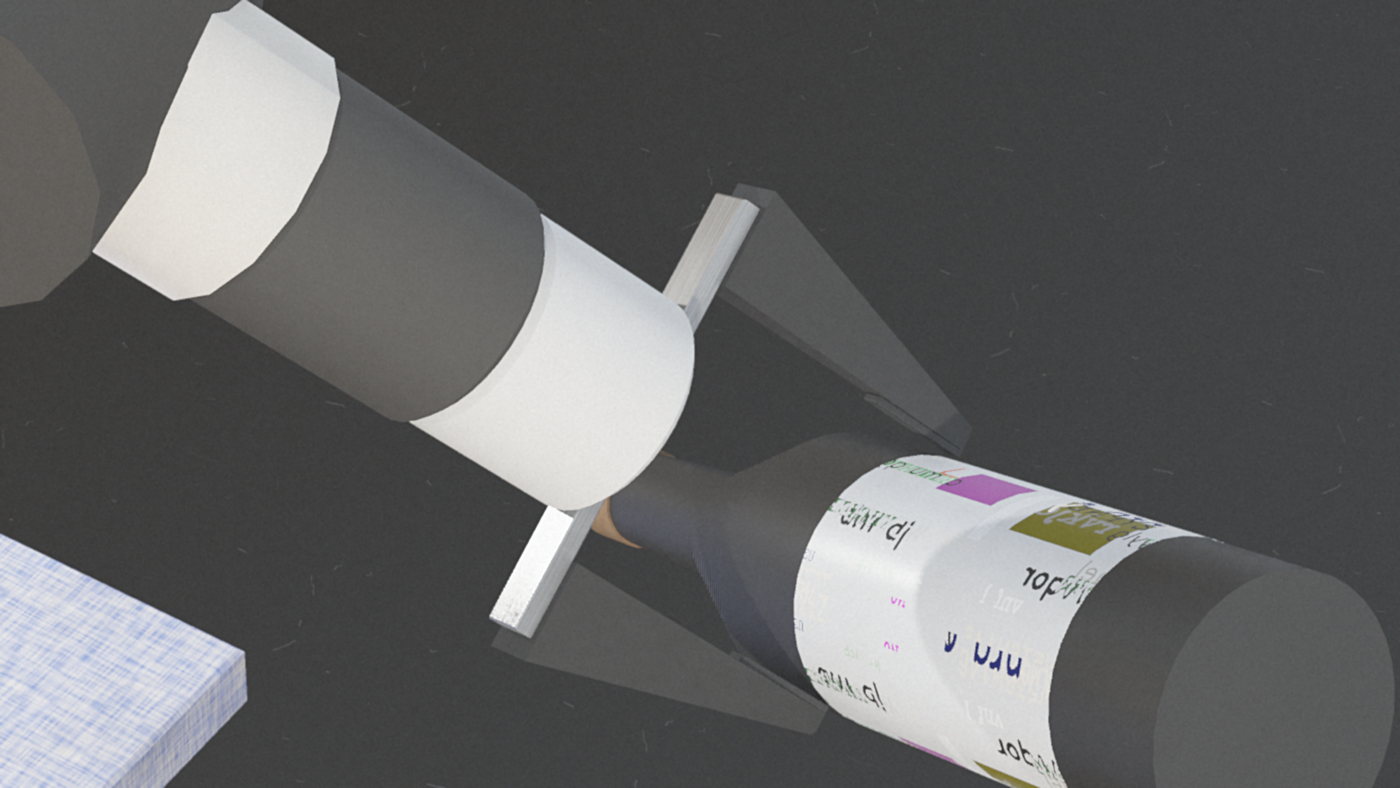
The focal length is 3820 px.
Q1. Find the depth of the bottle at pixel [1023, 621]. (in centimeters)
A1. 94cm

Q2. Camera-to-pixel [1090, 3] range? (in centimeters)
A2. 306cm

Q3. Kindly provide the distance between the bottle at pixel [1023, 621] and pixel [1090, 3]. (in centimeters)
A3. 217cm

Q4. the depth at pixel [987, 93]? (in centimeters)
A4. 297cm

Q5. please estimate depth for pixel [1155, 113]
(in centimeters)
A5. 296cm

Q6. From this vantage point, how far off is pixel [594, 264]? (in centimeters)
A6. 95cm

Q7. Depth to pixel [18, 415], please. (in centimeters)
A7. 265cm

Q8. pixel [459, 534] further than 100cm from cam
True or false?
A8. true

